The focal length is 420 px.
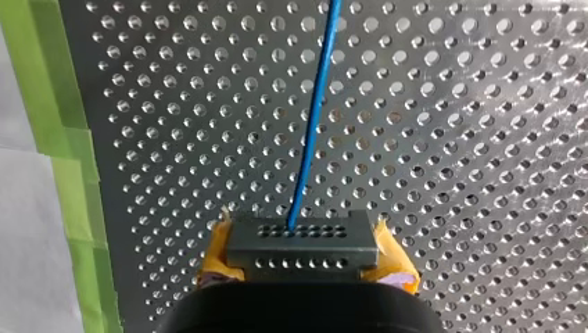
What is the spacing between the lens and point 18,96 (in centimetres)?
32.6

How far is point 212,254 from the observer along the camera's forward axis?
0.125 metres

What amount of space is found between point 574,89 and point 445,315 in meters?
0.200

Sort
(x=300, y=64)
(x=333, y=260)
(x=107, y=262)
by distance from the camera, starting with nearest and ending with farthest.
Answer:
1. (x=333, y=260)
2. (x=300, y=64)
3. (x=107, y=262)

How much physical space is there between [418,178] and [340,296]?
238 millimetres

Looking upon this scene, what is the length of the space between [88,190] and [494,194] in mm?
322

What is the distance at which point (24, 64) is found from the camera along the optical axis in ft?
1.029

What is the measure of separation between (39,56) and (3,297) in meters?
0.280

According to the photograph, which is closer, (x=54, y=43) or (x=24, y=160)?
(x=54, y=43)

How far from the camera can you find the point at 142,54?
299 millimetres

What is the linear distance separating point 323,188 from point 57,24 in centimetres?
22.4

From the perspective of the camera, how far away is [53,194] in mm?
363

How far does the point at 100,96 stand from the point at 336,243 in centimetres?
26.5

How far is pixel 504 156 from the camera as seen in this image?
0.944 feet

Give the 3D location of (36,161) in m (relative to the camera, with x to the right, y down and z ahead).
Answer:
(-0.217, -0.014, 0.351)

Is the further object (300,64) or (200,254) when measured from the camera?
(200,254)

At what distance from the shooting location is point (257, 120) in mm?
304

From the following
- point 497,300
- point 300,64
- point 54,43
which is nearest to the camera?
point 300,64

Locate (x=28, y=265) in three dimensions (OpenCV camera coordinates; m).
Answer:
(-0.262, 0.086, 0.410)

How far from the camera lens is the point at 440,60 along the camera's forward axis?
10.55 inches

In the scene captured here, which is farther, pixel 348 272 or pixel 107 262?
pixel 107 262

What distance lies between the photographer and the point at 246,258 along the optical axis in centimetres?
11.8

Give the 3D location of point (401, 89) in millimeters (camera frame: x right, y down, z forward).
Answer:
(71, -60, 281)
